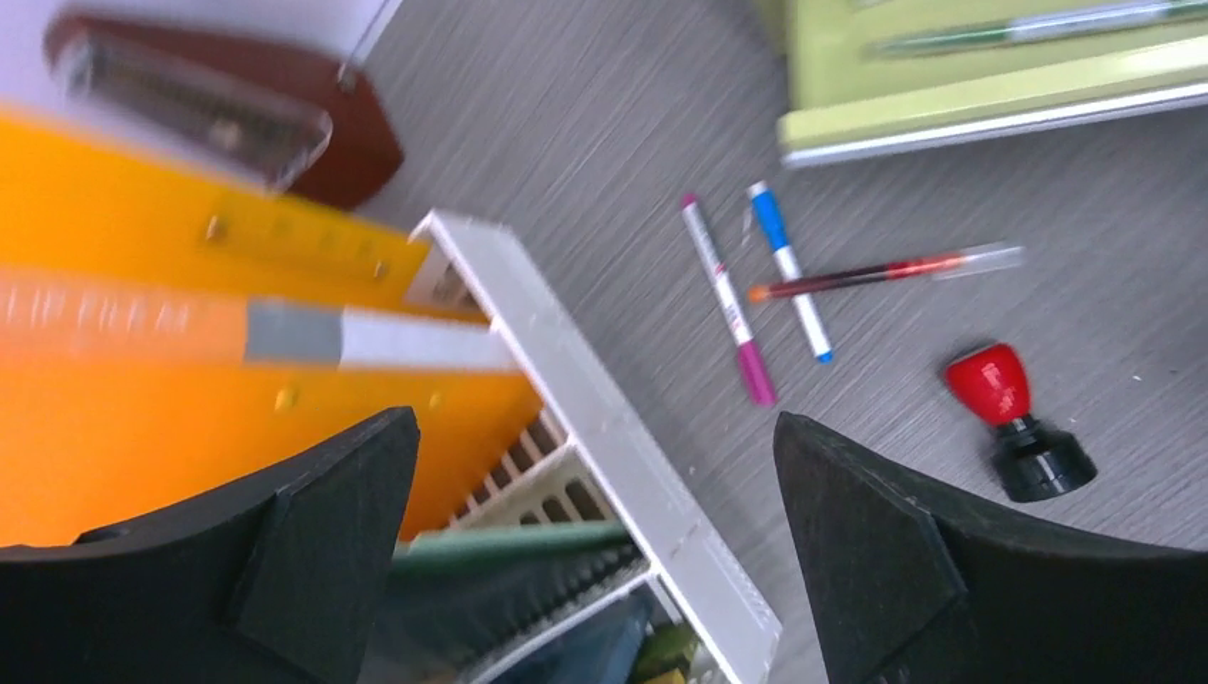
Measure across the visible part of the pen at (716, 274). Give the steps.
Physical size ≈ 14.0 cm
Edges: (688, 196), (766, 406)
Size in the image = √((766 - 688)² + (406 - 196)²) = 224 px
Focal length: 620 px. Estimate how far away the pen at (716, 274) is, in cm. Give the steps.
Distance = focal length · physical size / size in the image = 620 · 14.0 / 224 = 38.8 cm
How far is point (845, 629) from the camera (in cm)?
10.6
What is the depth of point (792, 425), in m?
0.136
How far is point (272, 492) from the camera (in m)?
0.090
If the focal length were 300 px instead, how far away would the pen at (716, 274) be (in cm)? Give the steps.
Distance = focal length · physical size / size in the image = 300 · 14.0 / 224 = 18.8 cm
